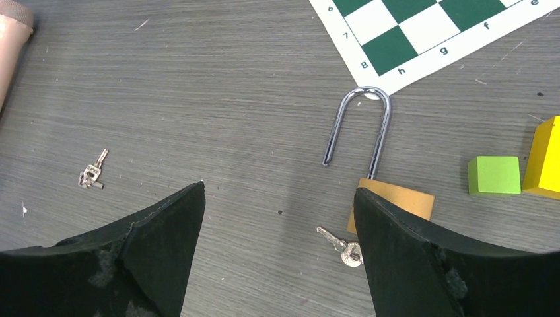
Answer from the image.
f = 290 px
- Which direction, left or right as seen in the image, should the small key at 338,244 be nudged to get it closer to the yellow block at 545,158?
A) left
B) right
- B)
- Suppose something hits the green cube at 495,175 on the side next to the small key at 338,244. Does the green cube at 495,175 move right or left in the image?
A) left
B) right
- B)
- Excluding the object nearer the right edge of the view, which one remains, the long steel shackle or the green cube at 495,175?
A) the green cube
B) the long steel shackle
- B)
- Working left-to-right across the frame, which of the yellow block at 545,158 and the long steel shackle gets handled last, the yellow block at 545,158 or the long steel shackle?
A) the long steel shackle
B) the yellow block
- B)
- Moving your eyes downward from the top of the picture, which do you hit first: the small key at 338,244 or the yellow block at 545,158?
A) the yellow block
B) the small key
- A)
